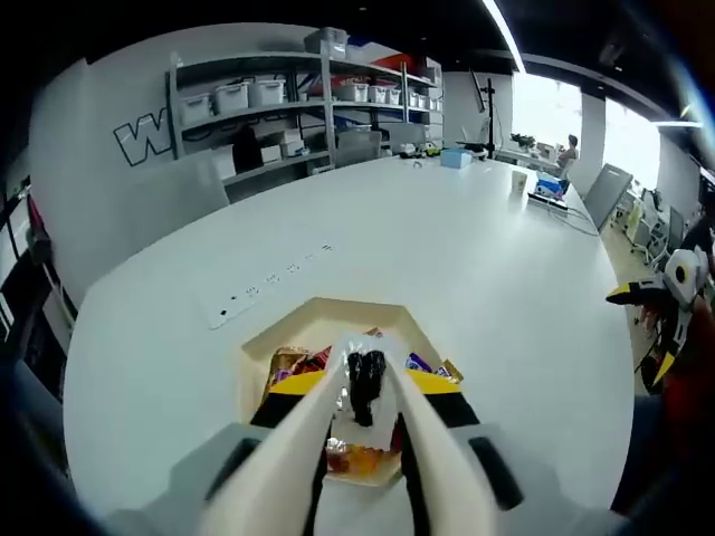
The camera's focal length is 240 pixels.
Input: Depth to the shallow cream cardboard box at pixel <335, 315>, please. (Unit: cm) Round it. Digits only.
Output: 28
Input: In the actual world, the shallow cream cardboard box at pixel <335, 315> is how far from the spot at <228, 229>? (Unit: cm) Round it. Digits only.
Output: 49
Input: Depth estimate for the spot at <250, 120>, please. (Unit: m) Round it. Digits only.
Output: 1.96
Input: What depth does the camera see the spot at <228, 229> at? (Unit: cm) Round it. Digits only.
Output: 58
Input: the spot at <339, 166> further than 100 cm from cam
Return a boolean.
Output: true
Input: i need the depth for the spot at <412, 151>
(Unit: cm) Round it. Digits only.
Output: 129
